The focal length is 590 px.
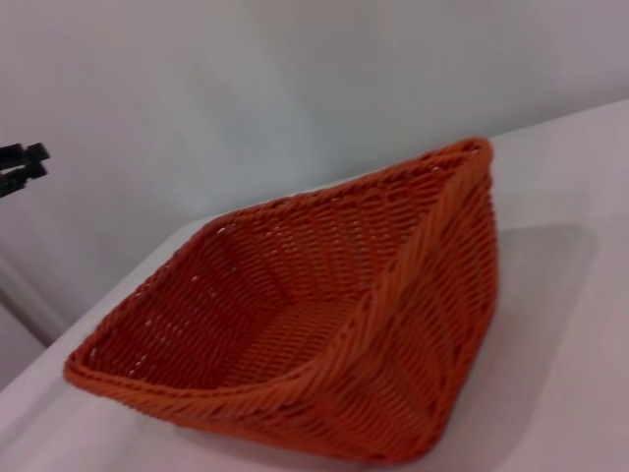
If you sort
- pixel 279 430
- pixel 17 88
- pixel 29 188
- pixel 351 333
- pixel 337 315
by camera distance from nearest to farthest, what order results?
1. pixel 351 333
2. pixel 279 430
3. pixel 337 315
4. pixel 17 88
5. pixel 29 188

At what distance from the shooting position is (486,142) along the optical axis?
0.328m

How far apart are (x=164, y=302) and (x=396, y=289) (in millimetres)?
270

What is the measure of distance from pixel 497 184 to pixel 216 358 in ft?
0.904

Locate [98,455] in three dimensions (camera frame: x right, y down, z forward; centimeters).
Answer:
(-18.2, 17.9, 49.4)

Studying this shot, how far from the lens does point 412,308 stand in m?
0.278

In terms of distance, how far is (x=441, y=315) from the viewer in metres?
0.300

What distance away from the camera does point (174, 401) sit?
1.015ft

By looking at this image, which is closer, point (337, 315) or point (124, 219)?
point (337, 315)

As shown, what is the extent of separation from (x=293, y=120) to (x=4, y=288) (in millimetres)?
1412

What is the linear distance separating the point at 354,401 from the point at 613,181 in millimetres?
268

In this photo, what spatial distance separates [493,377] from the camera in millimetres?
321

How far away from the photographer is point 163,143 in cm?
91.8

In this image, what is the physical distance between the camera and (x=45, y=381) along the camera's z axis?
736mm

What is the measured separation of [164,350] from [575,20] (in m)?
0.437

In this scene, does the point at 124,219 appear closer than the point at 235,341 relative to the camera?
No

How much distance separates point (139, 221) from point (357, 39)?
0.642 metres

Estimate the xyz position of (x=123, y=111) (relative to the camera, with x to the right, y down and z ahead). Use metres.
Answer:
(-0.302, -0.194, 0.918)

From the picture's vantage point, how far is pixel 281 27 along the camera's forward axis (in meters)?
0.667

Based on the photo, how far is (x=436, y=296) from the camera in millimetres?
295

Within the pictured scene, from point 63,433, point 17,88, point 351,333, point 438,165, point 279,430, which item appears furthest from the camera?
point 17,88

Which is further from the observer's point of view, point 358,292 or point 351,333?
point 358,292

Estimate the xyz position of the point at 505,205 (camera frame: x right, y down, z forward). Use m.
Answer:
(0.145, -0.026, 0.470)
